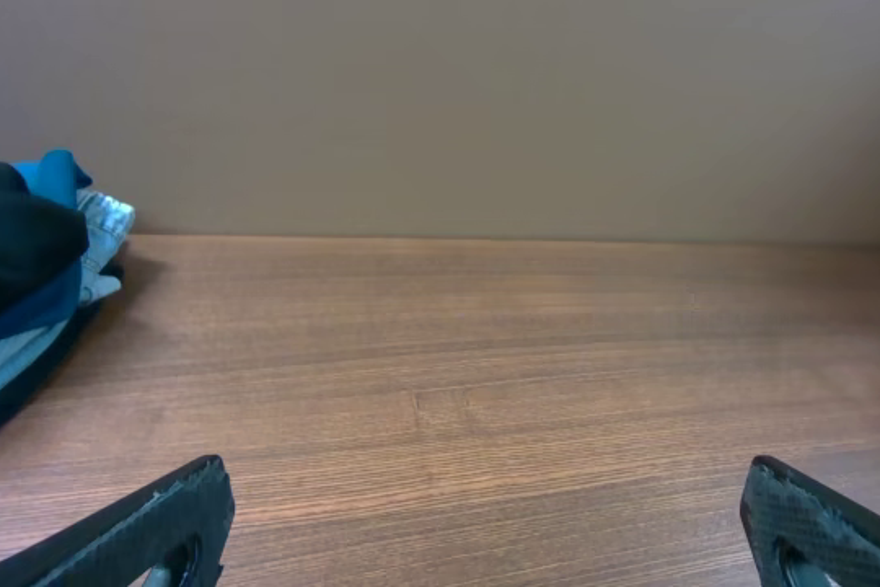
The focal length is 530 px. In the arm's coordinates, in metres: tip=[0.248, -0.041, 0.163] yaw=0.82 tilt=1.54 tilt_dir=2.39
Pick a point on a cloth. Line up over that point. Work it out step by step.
Cloth: at (46, 307)
Going straight down, the gripper lands: below the image
Gap right in the image: about -0.279 m
Gap up in the image: about 0.231 m
Image right, in the arm's axes = (cos(yaw), sin(yaw)) = (cos(0.82), sin(0.82)) = (0.682, 0.731)
Image up, in the arm's axes = (-sin(yaw), cos(yaw)) = (-0.731, 0.682)
Move = gap right * image right + gap up * image up = -0.279 * (0.682, 0.731) + 0.231 * (-0.731, 0.682) = (-0.359, -0.046) m
Target = tip + move = (0.248, -0.041) + (-0.359, -0.046) = (-0.111, -0.087) m
Length of the move = sqrt((-0.359)^2 + (-0.046)^2) = 0.362 m
Lined up already (within 0.02 m)? 0.362 >= 0.02, so no
